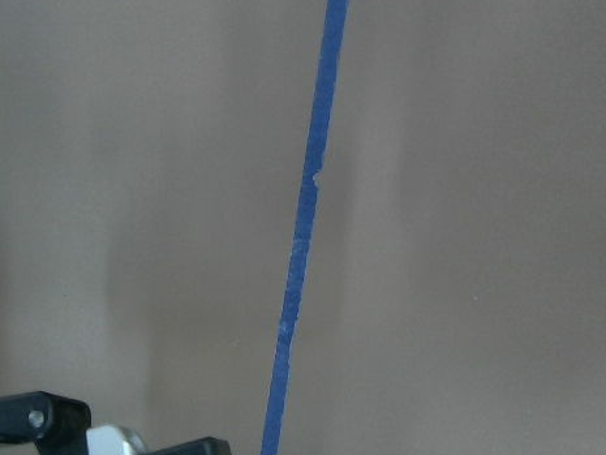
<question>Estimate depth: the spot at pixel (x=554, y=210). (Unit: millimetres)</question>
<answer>about 259 mm</answer>
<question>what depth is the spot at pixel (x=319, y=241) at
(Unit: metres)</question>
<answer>about 0.302 m</answer>
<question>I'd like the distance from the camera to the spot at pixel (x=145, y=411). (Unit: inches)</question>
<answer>about 14.4 in</answer>
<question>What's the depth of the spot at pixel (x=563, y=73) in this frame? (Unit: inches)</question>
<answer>about 9.8 in</answer>
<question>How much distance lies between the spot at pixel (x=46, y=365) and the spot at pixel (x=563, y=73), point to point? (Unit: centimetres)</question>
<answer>about 34.7 cm</answer>
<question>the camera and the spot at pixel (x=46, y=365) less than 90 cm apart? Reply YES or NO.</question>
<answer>YES</answer>
